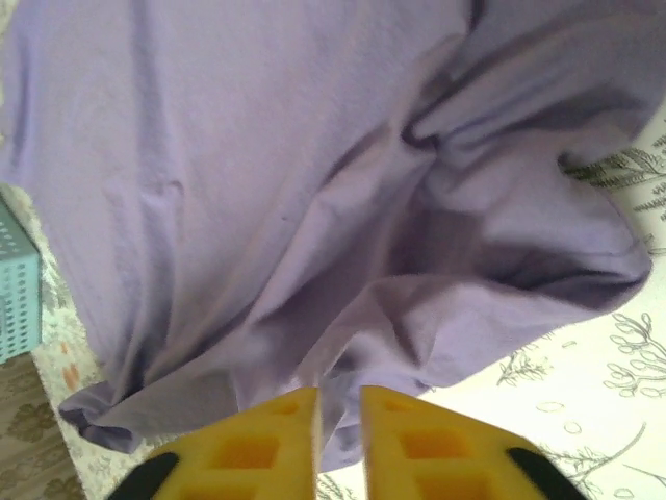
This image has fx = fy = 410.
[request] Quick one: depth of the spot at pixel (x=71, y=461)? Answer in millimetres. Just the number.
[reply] 734
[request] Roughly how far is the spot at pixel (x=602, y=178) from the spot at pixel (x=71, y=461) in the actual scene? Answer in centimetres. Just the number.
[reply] 92.4
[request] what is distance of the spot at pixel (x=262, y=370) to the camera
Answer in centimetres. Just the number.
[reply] 27.0
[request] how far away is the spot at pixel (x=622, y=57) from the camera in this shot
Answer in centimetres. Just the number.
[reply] 13.6
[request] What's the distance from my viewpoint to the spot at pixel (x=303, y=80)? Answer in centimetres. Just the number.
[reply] 21.9
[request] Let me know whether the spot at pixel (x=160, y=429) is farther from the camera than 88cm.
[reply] no
